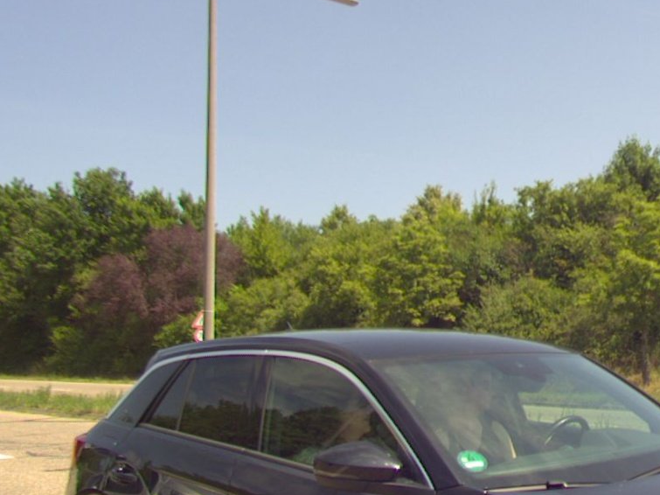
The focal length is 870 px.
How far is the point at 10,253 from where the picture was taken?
6823cm

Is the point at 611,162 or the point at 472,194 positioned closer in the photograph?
the point at 611,162

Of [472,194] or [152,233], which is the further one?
[152,233]

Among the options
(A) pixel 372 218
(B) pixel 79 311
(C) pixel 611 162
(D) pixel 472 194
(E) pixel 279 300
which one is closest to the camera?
(C) pixel 611 162

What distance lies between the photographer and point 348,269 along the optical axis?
39.4 metres

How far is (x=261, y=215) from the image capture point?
51.1m

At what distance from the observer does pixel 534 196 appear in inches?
1388

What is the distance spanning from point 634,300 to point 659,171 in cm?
1060

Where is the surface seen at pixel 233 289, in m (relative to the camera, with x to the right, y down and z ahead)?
(-5.11, 2.32, 50.95)

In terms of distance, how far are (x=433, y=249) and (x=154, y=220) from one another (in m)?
23.5

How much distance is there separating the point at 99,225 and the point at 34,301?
29.8 feet

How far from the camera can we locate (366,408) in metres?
3.39

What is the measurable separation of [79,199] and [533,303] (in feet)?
126

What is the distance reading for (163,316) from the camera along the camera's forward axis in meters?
48.9

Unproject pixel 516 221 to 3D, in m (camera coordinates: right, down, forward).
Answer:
(9.01, -1.30, 41.78)

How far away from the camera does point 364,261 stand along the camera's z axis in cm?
4018

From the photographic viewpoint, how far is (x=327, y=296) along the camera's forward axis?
129ft

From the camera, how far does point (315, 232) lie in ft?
201

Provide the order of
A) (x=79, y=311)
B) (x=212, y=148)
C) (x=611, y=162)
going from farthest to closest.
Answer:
1. (x=79, y=311)
2. (x=611, y=162)
3. (x=212, y=148)

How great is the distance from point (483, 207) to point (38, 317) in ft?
113

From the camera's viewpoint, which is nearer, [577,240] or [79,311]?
[577,240]

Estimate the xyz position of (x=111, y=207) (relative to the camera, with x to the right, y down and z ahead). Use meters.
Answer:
(-13.59, -2.33, 61.04)

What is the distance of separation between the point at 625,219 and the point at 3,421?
888 inches
